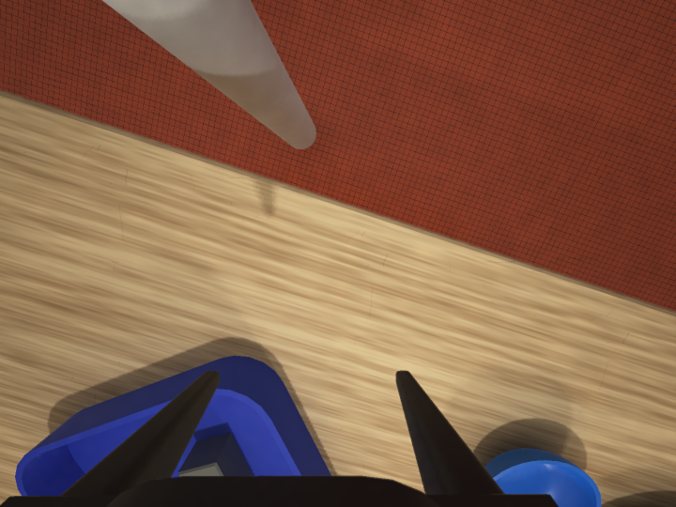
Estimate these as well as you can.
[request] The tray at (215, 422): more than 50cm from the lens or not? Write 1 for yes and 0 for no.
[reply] 0
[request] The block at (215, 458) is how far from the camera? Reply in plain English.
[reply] 19.1cm.
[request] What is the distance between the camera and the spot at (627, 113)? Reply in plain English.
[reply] 76.6cm.
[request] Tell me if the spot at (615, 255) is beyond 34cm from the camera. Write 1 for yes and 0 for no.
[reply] 1
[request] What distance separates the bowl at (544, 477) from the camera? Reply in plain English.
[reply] Looks like 21.2cm.
